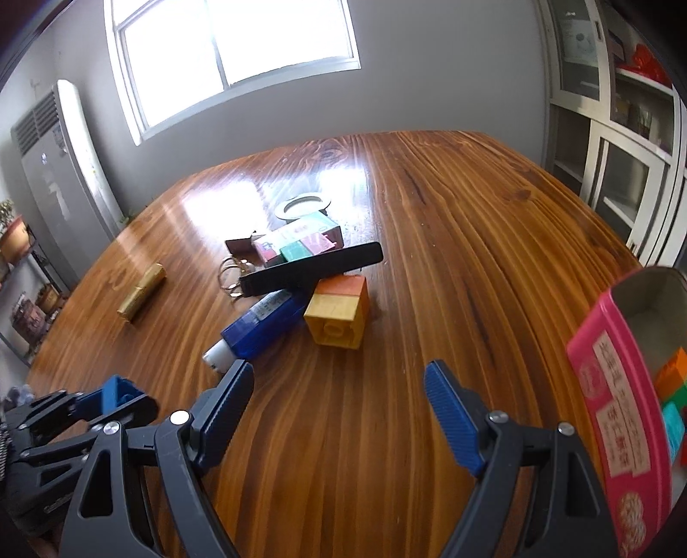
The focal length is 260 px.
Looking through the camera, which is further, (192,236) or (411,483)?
(192,236)

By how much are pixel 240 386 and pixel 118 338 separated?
248 millimetres

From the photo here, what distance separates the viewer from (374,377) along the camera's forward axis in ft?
0.518

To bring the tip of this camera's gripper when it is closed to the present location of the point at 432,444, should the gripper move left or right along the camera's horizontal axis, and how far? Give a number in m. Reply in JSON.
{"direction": "right", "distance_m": 0.050}

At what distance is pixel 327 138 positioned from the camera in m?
0.644

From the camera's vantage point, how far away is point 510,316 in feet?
0.547

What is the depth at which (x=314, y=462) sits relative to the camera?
0.125 m

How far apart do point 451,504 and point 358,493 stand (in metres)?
0.050

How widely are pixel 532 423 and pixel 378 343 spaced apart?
0.118m

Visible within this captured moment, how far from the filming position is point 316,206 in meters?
0.292

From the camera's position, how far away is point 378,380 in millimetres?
156

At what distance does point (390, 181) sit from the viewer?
1.183 ft

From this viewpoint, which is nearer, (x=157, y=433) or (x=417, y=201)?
(x=157, y=433)

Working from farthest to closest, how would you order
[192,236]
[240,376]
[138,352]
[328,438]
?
[192,236] → [138,352] → [328,438] → [240,376]

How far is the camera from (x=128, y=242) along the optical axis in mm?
435

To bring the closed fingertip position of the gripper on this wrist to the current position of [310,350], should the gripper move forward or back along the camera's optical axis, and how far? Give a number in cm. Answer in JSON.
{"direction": "forward", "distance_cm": 5.1}

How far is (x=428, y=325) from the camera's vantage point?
7.00 inches

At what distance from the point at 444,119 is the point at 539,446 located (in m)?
1.336

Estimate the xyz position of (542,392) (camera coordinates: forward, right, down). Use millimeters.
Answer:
(122, 130, 62)

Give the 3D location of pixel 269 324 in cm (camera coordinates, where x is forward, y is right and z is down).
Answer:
(18.1, -4.8, 2.2)

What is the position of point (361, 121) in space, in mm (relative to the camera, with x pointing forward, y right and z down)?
(1034, 109, -796)

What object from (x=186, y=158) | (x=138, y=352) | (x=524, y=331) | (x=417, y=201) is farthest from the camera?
(x=186, y=158)

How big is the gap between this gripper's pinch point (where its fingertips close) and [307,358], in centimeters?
5.3

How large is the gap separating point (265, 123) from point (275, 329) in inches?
49.50

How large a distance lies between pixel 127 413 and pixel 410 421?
16.9cm

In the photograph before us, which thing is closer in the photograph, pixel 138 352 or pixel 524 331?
pixel 524 331

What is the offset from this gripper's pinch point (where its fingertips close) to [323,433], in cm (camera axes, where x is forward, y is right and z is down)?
(0.8, -1.0, 4.4)
